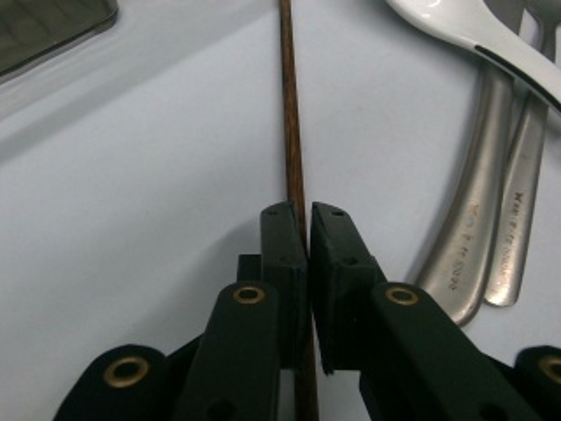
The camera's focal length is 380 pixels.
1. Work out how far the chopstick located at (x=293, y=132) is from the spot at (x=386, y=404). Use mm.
91 millimeters
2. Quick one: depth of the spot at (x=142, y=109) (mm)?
134 millimeters
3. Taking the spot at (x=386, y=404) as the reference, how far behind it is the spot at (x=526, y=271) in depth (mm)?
53 millimeters
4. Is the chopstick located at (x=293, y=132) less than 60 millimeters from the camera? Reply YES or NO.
NO
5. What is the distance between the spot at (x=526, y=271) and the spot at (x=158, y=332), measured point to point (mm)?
111 millimeters
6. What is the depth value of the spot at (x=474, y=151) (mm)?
129 millimeters
